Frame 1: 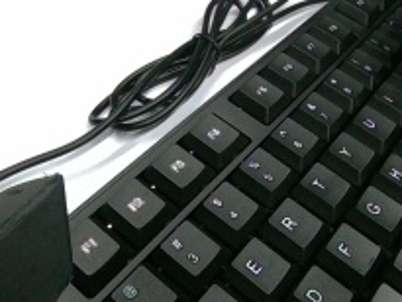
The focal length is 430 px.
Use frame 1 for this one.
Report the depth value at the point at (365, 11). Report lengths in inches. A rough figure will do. approximately 8 inches
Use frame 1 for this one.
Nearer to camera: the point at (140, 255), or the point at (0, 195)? the point at (0, 195)
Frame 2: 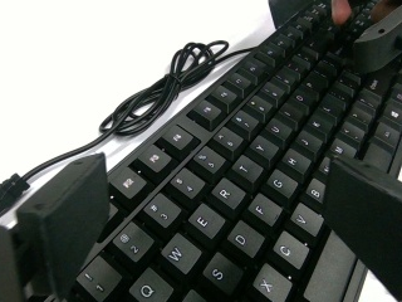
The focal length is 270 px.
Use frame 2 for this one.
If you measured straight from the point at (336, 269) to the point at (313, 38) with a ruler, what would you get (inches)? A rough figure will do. approximately 8 inches
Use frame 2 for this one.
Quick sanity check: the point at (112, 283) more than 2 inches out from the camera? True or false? true
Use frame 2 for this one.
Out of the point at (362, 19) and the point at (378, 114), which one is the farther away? the point at (362, 19)
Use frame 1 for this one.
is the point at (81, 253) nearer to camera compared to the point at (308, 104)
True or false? true
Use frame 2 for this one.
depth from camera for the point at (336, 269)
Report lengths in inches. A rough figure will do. approximately 5 inches
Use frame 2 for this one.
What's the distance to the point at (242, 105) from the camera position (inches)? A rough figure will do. approximately 7 inches
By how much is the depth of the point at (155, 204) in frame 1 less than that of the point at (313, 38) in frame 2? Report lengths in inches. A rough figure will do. 4 inches
